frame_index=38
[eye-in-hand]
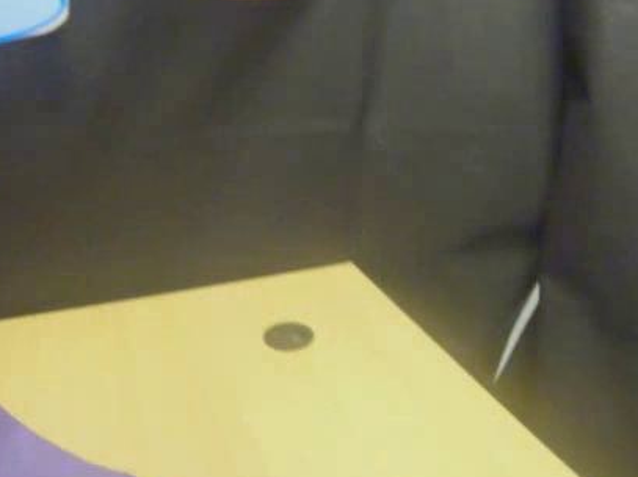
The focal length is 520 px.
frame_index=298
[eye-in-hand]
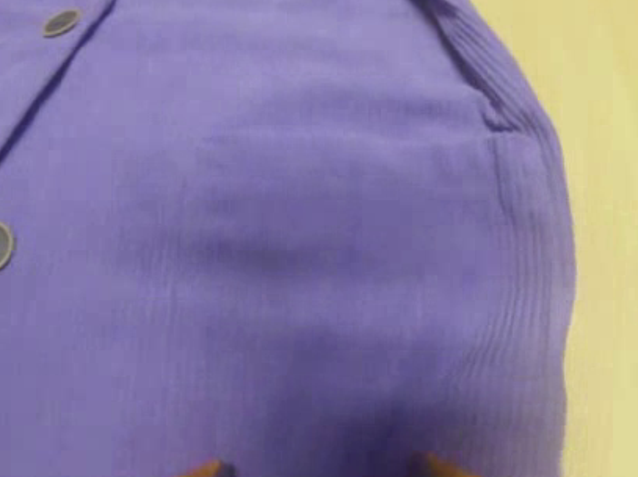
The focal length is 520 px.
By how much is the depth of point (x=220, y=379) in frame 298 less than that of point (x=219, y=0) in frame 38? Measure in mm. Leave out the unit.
395
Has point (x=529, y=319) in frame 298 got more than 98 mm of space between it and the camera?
Yep
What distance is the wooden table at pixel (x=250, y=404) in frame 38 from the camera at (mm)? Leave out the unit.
448
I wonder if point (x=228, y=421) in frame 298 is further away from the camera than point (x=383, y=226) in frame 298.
Nope
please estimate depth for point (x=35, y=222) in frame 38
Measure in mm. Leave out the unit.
557
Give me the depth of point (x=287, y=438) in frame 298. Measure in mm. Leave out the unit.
132
